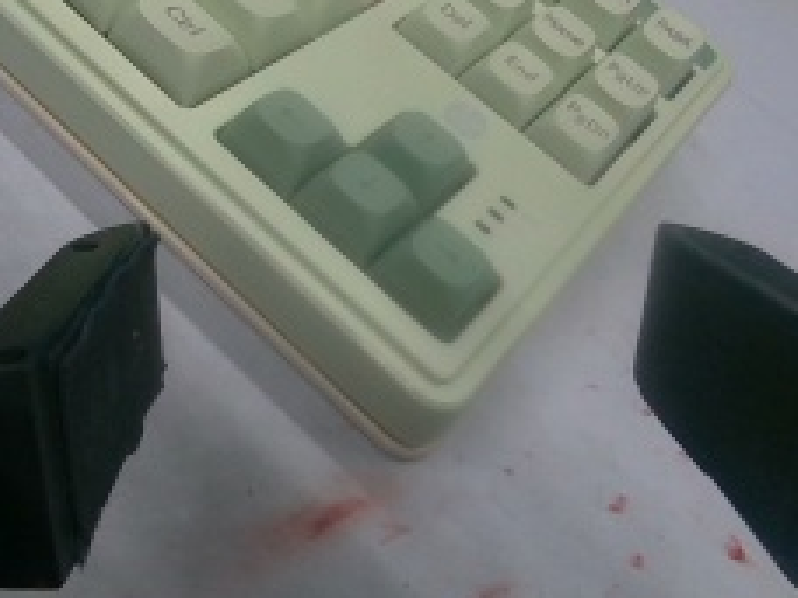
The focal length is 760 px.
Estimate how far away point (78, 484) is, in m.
0.073
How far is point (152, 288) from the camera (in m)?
0.096
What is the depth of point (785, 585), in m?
0.154
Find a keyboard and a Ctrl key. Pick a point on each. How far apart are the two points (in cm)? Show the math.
Keyboard: pixel (365, 82), depth ≈ 16.2 cm
Ctrl key: pixel (169, 36), depth ≈ 14.3 cm
Offset in the image plane ≈ 3.8 cm
Depth offset = 16.2 - 14.3 = 1.9 cm
Total distance = √(offset in the image plane² + depth offset²) = √(3.8² + 1.9²) = 4.2 cm
